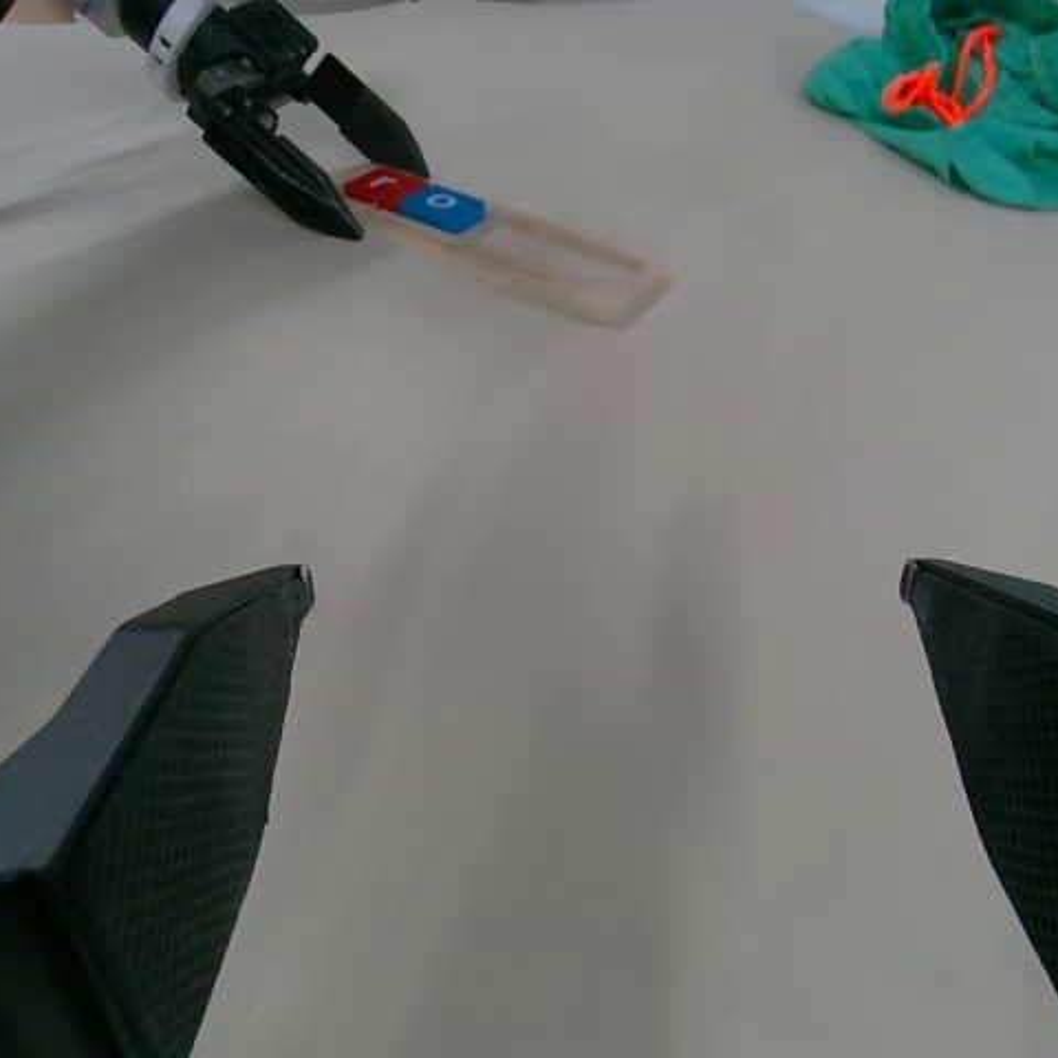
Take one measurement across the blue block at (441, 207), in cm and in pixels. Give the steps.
Real size ~ 3.7 cm
Edges: (406, 196), (481, 221)
Size in the image = sqrt((481 - 406)**2 + (221 - 196)**2) = 79 px
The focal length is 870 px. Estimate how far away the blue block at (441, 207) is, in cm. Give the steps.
Distance from the camera = focal length * real size / size in the image = 870 * 3.7 / 79 = 40.7 cm
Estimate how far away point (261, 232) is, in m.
0.381
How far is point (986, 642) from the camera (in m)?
0.085
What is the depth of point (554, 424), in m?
0.299
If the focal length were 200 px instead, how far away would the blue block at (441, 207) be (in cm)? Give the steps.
Distance from the camera = focal length * real size / size in the image = 200 * 3.7 / 79 = 9.4 cm
